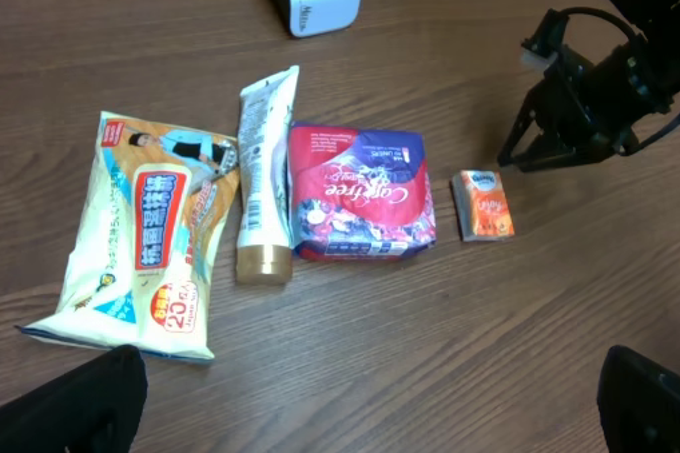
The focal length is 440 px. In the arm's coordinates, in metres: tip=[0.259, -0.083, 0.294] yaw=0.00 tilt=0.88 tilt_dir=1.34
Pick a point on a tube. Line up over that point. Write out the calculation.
Tube: pixel (263, 257)
Where the gripper would land: (265, 388)
Gap right in the image ≈ -0.015 m
Gap up in the image ≈ 0.100 m
Image right, in the arm's axes = (cos(yaw), sin(yaw)) = (cos(0.00), sin(0.00)) = (1.000, 0.000)
Image up, in the arm's axes = (-sin(yaw), cos(yaw)) = (0.000, 1.000)
Move = gap right × image right + gap up × image up = -0.015 × (1.000, 0.000) + 0.100 × (0.000, 1.000) = (-0.015, 0.100) m
Target = tip + move = (0.259, -0.083) + (-0.015, 0.100) = (0.244, 0.017) m
Length of the move = √((-0.015)² + 0.100²) = 0.101 m
Lined up before the move (within 0.02 m)? 0.101 ≥ 0.02, so no
